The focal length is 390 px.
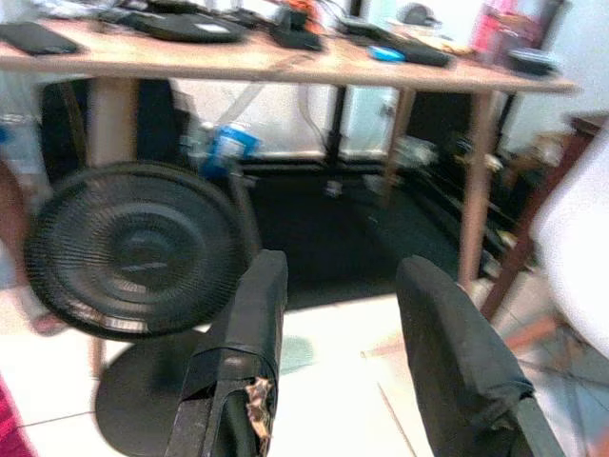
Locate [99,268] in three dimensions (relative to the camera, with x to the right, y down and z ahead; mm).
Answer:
(-335, 69, 634)

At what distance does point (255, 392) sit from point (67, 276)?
0.66 meters

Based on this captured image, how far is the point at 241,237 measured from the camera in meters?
0.67

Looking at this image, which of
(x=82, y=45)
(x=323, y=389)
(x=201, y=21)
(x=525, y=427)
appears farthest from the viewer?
(x=323, y=389)

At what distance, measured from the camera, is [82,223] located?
0.60 m

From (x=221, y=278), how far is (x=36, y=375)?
0.66m

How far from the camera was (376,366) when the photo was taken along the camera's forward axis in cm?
108.4

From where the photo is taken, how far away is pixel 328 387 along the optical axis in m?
1.02

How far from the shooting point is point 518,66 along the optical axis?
2.941ft

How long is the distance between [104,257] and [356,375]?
0.73 meters

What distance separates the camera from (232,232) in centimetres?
67.4

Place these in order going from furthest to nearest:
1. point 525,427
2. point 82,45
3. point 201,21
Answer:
point 201,21 > point 82,45 > point 525,427

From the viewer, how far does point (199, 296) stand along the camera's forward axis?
687 mm

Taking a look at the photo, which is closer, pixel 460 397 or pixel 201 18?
pixel 460 397

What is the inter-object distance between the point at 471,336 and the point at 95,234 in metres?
0.66

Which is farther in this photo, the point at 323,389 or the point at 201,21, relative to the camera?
the point at 323,389

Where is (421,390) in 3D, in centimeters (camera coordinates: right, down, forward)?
(2.4, 3.4, 8.0)

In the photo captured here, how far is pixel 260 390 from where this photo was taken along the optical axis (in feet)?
0.21

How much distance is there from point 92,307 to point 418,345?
26.71 inches

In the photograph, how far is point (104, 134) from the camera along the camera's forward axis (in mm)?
680

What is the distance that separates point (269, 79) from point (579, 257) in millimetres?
618

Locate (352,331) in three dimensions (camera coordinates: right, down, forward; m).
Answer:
(0.151, 0.322, 1.176)
